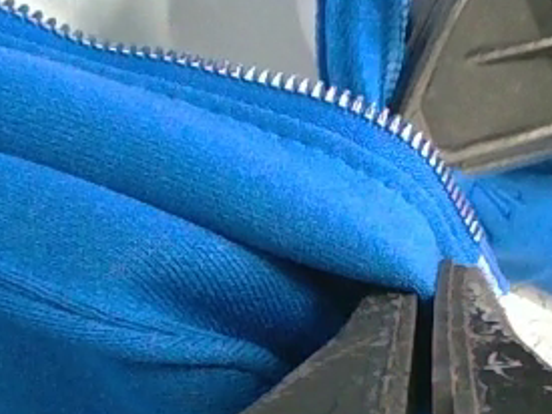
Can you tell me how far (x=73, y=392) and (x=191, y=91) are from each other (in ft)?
0.14

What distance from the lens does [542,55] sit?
20.9 cm

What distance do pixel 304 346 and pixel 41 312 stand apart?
0.03m

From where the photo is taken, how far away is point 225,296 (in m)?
0.12

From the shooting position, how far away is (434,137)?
0.19 meters

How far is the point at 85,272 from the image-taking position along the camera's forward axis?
119 millimetres

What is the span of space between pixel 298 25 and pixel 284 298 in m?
0.07

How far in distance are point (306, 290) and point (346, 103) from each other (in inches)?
1.09

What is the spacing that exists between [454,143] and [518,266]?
0.18m

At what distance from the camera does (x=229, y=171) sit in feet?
0.38

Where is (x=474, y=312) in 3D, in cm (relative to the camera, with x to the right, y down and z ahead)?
(2.6, 1.4, 11.1)

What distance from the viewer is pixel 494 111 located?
19.8 cm

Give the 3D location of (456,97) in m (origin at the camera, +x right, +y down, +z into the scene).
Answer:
(0.041, -0.025, 0.193)

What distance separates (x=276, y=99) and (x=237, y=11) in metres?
0.06

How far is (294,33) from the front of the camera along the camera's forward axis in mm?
173

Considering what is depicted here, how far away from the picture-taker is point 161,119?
0.12 meters

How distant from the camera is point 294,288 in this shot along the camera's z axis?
0.12 metres

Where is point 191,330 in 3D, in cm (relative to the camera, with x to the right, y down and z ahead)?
(-1.0, 1.6, 11.9)
